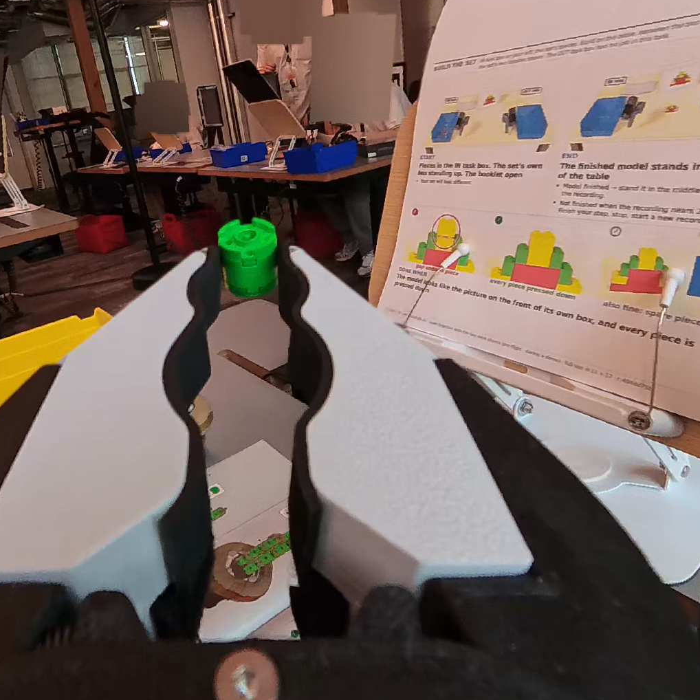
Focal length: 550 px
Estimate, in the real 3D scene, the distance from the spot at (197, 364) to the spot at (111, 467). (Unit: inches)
roughly 1.4in
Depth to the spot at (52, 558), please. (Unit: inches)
roughly 2.4in
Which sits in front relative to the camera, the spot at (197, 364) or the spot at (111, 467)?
the spot at (111, 467)
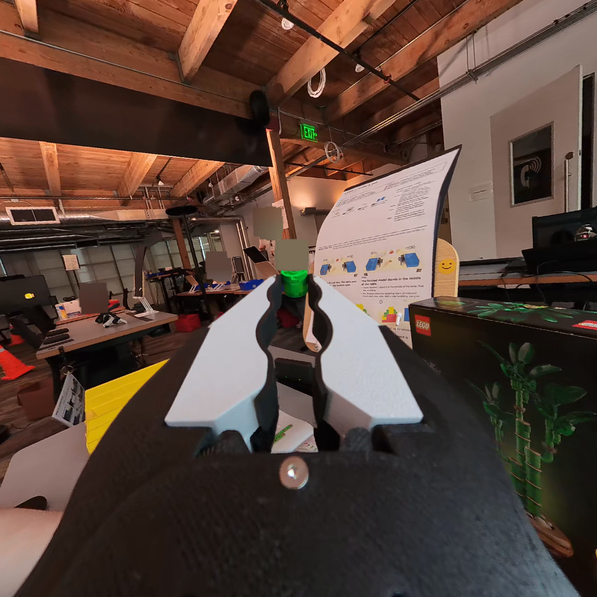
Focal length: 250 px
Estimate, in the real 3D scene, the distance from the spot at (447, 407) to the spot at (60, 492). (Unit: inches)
roughly 28.2in
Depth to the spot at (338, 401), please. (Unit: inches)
roughly 2.7in
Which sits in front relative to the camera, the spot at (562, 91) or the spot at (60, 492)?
the spot at (60, 492)
